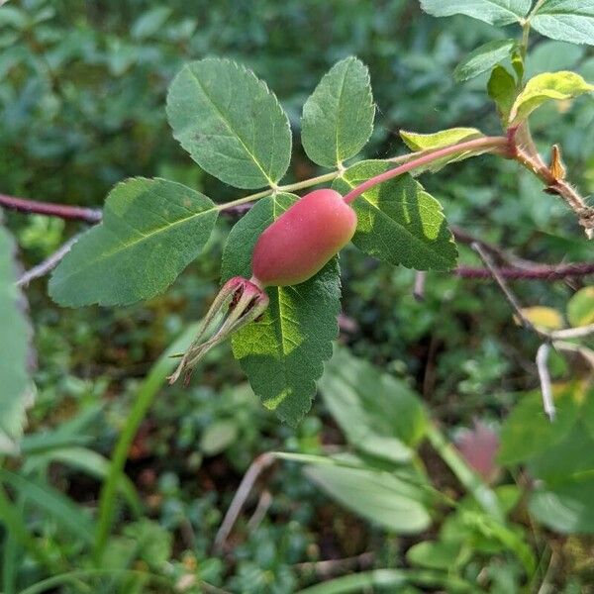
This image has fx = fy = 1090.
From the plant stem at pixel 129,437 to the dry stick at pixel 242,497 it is 7.1 cm.
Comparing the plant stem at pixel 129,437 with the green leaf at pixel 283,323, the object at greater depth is the plant stem.
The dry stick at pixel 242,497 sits 37.4 cm from the camera.
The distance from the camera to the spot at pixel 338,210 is 17.8 cm.
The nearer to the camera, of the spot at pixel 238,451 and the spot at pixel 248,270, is the spot at pixel 248,270.
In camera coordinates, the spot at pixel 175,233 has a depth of 18.7 cm.
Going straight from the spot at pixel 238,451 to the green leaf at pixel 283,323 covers 21.1 cm.
